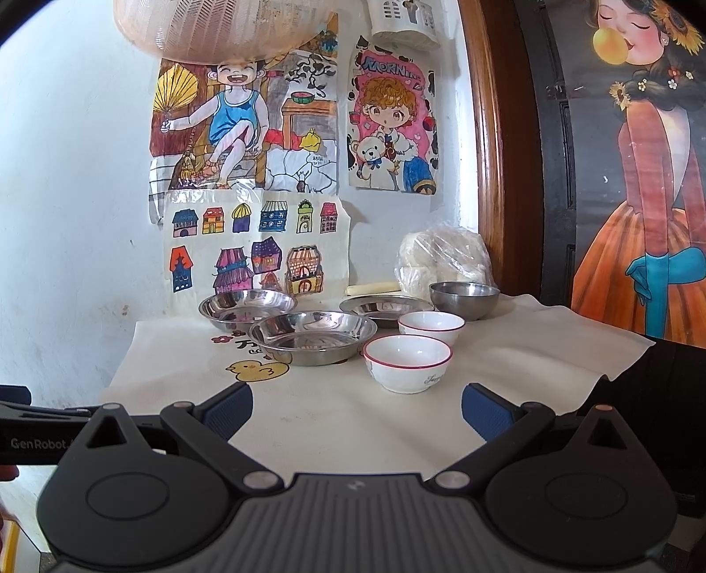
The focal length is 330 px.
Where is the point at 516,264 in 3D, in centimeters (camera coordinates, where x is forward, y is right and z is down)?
(78.1, 41.6, -10.9)

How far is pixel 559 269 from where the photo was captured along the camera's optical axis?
0.814 metres

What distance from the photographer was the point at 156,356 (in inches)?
14.73

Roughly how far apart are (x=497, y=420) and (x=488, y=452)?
36 mm

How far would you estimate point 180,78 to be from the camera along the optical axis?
0.430 meters

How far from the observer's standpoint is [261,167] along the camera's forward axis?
1.840 ft

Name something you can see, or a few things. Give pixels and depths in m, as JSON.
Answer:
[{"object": "steel bowl", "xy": [463, 299], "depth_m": 0.495}, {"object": "cream tablecloth", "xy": [336, 423], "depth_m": 0.257}]

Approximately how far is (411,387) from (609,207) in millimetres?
801

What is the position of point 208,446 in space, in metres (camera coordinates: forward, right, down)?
(0.064, -0.034, 0.032)

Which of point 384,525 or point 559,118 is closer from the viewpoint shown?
point 384,525

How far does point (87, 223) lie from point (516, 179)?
37.58 inches

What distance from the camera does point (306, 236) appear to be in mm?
636

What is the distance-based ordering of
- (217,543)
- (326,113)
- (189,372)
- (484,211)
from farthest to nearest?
(484,211) → (326,113) → (189,372) → (217,543)

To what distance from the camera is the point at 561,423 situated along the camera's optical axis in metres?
0.076

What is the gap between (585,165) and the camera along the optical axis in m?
0.680

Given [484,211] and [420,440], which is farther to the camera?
[484,211]

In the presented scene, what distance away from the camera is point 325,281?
0.675 meters

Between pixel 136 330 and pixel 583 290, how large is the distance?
1.066 m
